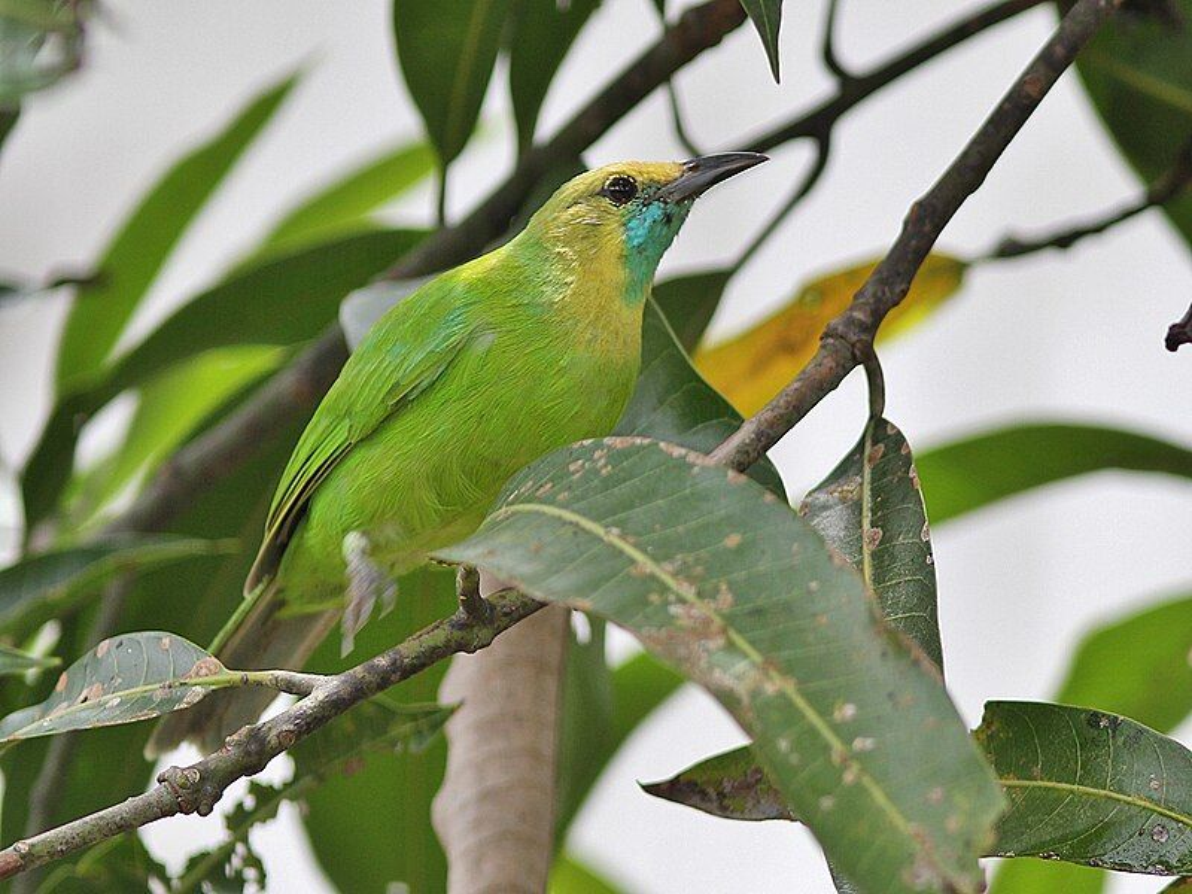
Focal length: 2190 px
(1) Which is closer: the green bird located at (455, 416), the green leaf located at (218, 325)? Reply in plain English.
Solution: Comparing the green bird located at (455, 416) with the green leaf located at (218, 325), the nearer to the camera is the green bird.
